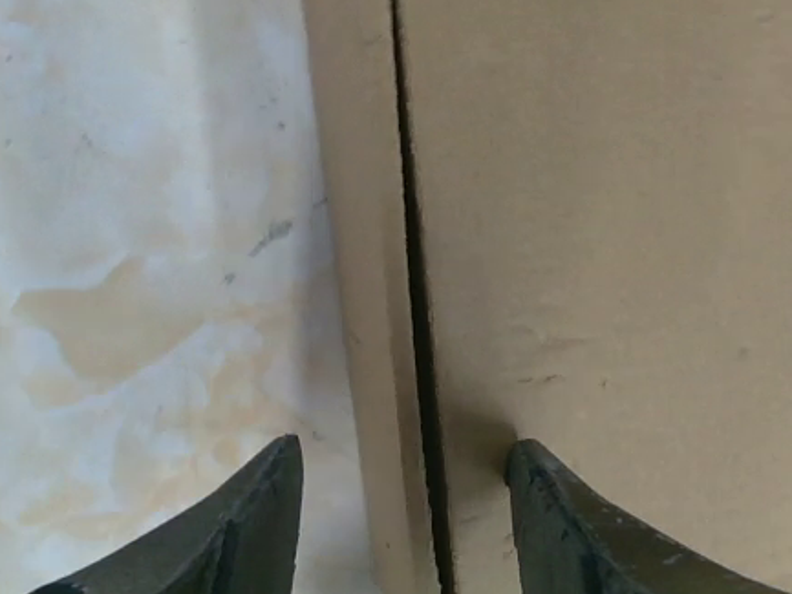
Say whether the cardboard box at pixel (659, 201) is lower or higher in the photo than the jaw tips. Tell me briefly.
In the photo, the cardboard box at pixel (659, 201) appears higher than the jaw tips.
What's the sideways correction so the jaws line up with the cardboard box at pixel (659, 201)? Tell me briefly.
Looks like 5.5 centimeters right.
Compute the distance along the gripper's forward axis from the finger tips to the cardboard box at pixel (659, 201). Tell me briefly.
5.1 centimeters ahead.
